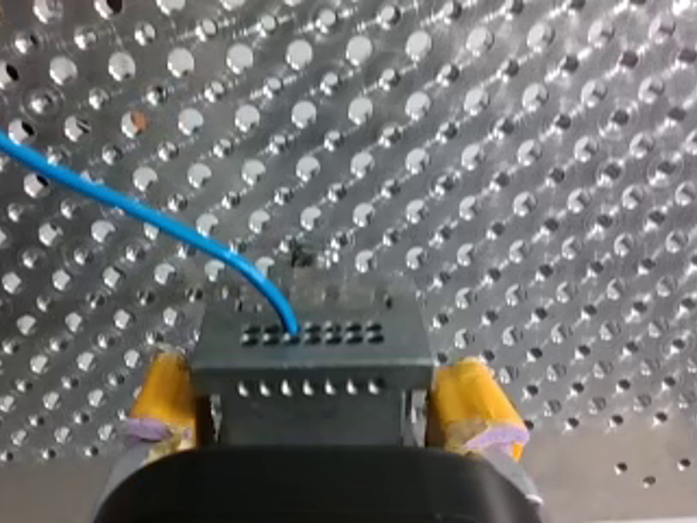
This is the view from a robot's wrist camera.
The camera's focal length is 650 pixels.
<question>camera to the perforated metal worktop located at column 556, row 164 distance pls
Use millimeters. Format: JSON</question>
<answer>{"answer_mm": 246}</answer>
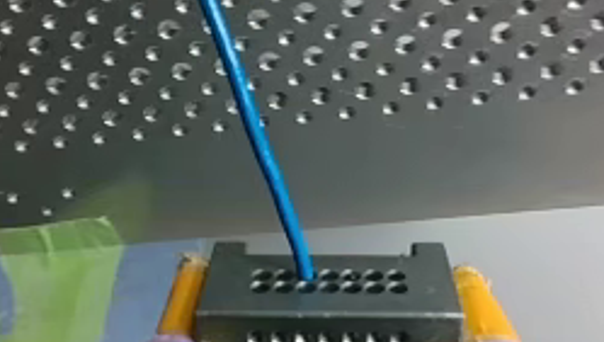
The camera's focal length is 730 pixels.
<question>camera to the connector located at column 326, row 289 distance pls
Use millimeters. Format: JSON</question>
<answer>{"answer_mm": 117}</answer>
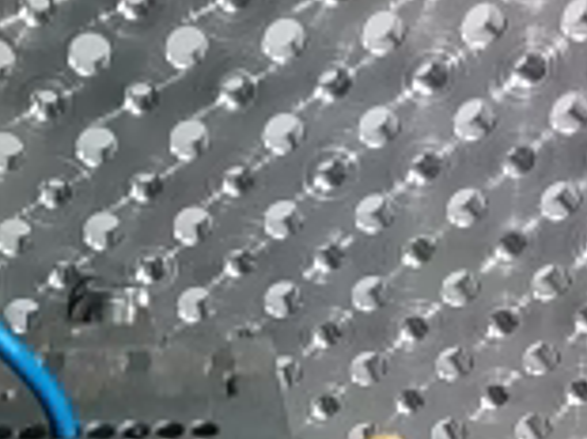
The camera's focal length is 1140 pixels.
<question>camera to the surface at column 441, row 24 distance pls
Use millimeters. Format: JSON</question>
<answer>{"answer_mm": 244}</answer>
